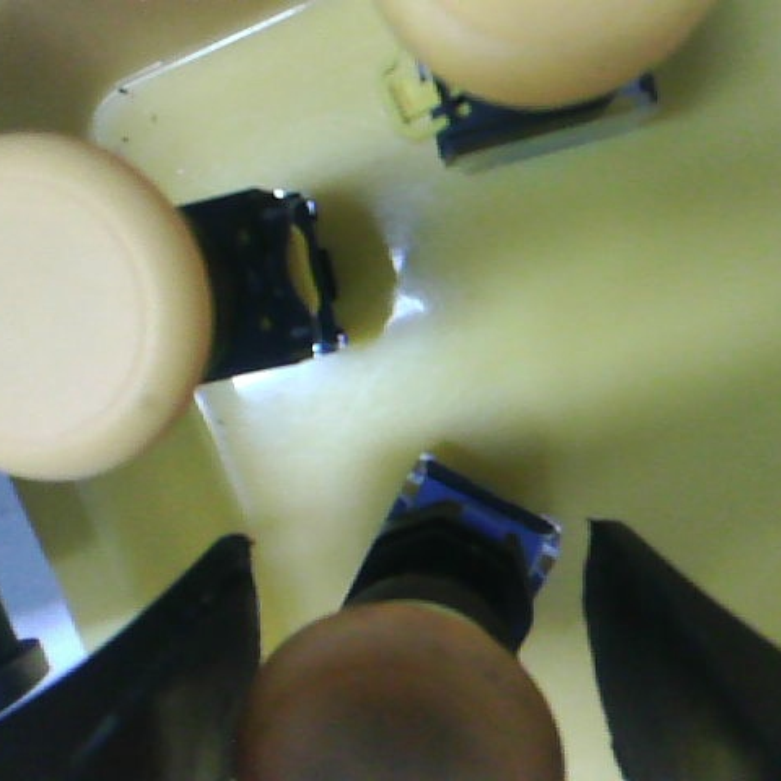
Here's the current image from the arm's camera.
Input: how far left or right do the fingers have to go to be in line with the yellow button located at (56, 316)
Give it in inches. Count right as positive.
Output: -1.6
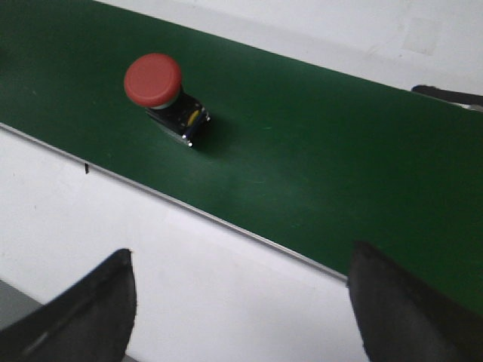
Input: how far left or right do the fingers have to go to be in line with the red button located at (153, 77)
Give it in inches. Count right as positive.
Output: -2.1
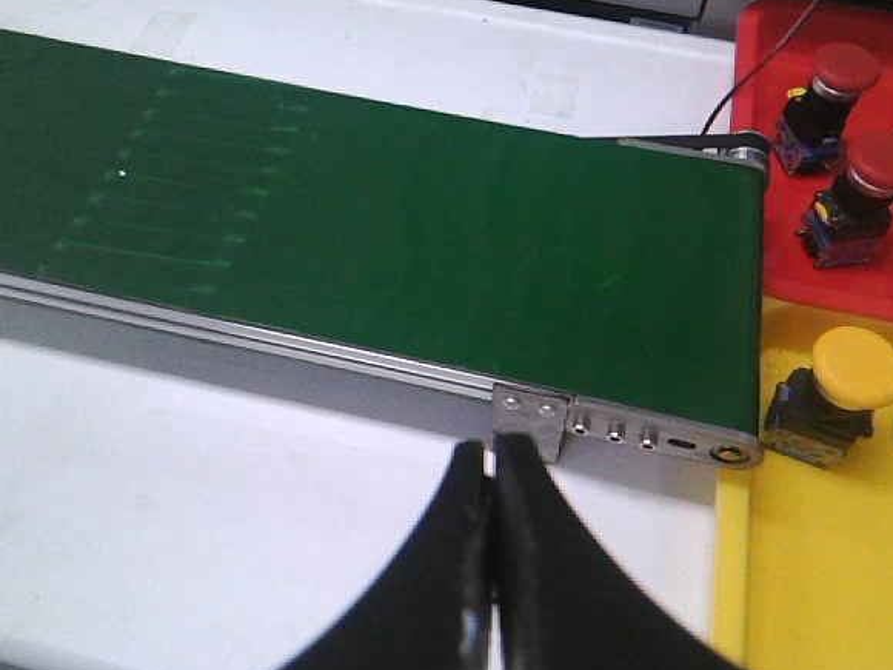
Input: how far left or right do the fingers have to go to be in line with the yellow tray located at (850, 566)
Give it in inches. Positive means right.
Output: 6.3
